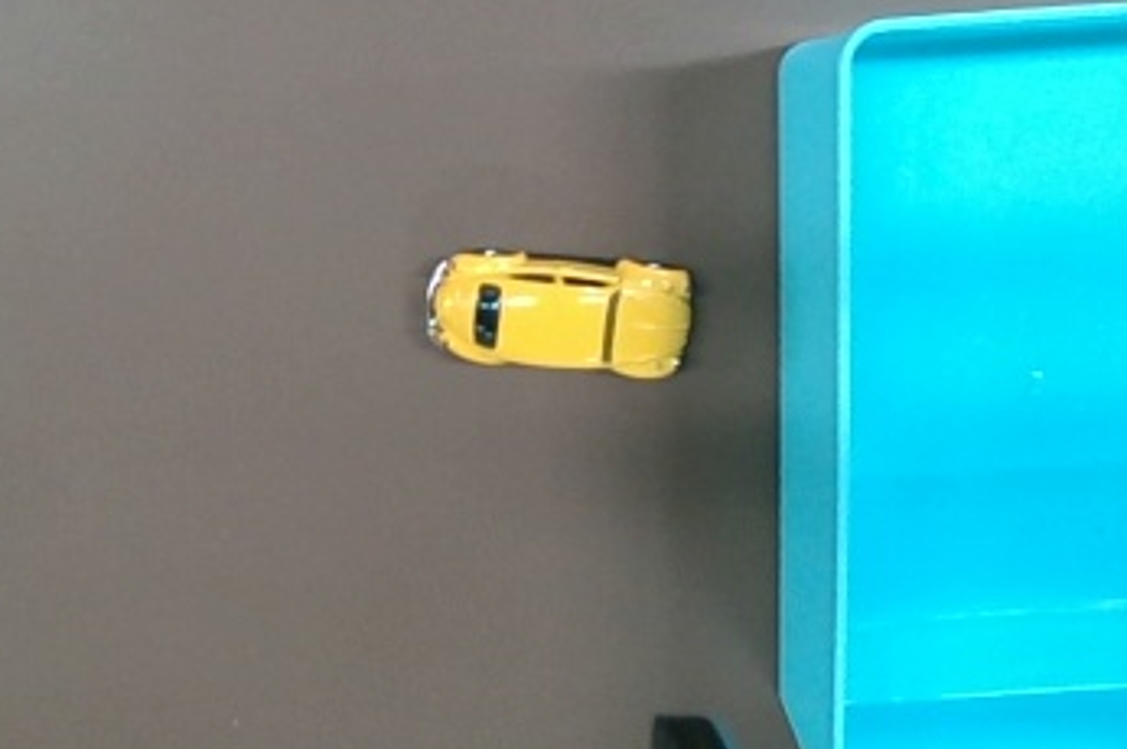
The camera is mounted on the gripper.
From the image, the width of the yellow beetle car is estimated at 4 cm.
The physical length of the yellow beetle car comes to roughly 11 cm.
